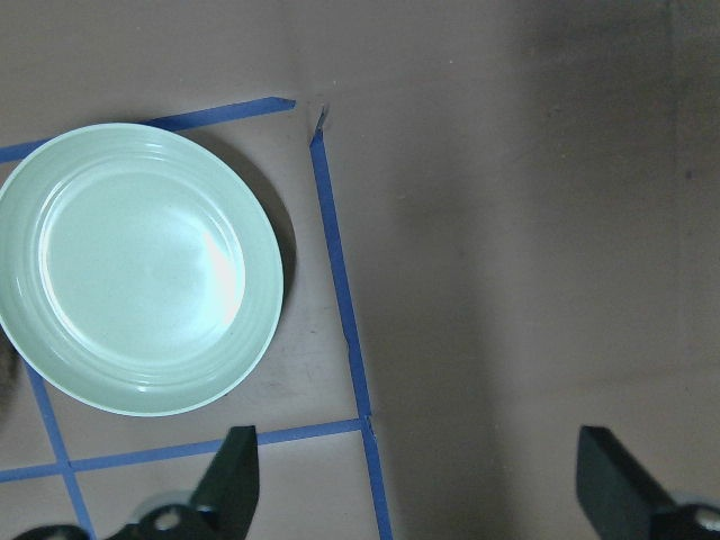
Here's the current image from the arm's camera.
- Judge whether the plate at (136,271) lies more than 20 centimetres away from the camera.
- yes
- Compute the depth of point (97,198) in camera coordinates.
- 35.2 centimetres
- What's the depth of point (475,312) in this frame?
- 37.2 centimetres
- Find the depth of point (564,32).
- 33.3 centimetres
